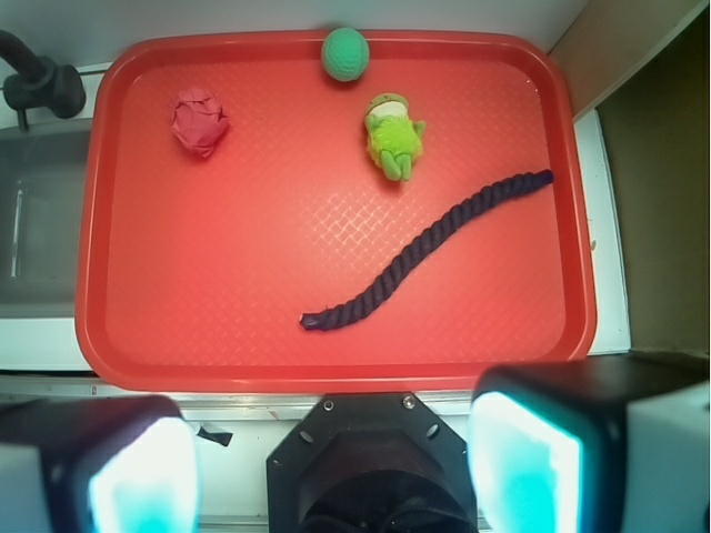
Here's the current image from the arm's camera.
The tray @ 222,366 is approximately 0.255 meters in width.
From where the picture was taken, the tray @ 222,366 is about 0.284 meters away.
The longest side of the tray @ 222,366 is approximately 0.408 meters.
